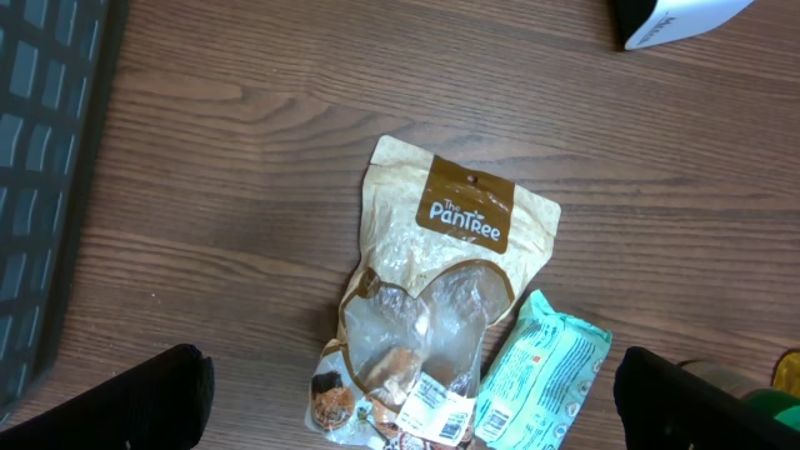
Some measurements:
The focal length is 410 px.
Depth aside, aligning with the white barcode scanner needs a move of 18.5 centimeters right and 7.6 centimeters up.
Depth-wise, along the approach, the teal packet lies in front of the fingers by 15.4 centimeters.
The axial distance from the jaws to the tan Pantree snack bag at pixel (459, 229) is 18.5 centimeters.
In camera coordinates, the white barcode scanner has a depth of 29.0 centimeters.
The side-to-side move that centers the gripper on the tan Pantree snack bag is 4.1 centimeters right.
